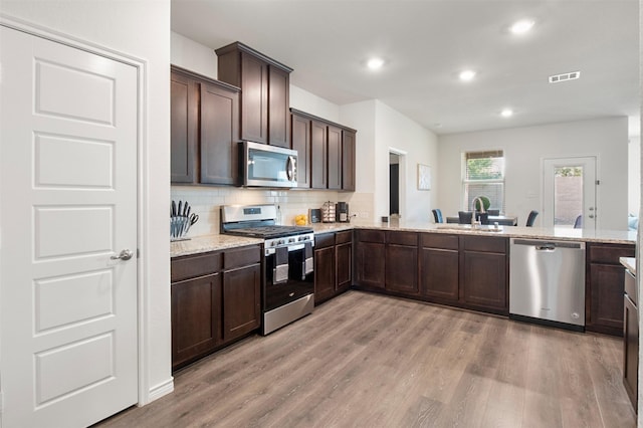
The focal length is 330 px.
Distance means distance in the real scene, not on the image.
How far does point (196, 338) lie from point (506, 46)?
3.86 metres

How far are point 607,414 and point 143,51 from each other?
3.41 metres

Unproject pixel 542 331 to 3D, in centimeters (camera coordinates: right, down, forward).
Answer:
(208, 110, 314)

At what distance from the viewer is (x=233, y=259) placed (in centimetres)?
269

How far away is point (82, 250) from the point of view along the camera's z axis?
1.76 meters

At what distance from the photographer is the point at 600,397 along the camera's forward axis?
81.1 inches

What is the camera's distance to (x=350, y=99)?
5.07 meters

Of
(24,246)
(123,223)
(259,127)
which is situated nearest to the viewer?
(24,246)

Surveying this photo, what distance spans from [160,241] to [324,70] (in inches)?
111

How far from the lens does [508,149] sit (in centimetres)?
720

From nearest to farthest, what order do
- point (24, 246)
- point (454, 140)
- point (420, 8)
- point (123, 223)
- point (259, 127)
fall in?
point (24, 246)
point (123, 223)
point (420, 8)
point (259, 127)
point (454, 140)

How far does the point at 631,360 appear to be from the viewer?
1906mm

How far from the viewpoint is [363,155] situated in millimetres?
5090

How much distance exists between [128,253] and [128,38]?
123 cm

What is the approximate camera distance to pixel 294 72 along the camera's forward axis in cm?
401

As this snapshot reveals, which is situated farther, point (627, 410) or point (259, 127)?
point (259, 127)

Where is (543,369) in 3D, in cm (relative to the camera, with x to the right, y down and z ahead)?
(160, 112, 240)

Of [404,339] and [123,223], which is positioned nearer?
[123,223]

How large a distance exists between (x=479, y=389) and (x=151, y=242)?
7.46ft

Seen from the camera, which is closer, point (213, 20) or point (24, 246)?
point (24, 246)

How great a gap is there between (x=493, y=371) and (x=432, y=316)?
1112mm

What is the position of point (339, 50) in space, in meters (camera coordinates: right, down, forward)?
(0.18, -1.67, 3.40)

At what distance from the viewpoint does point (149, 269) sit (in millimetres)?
2008
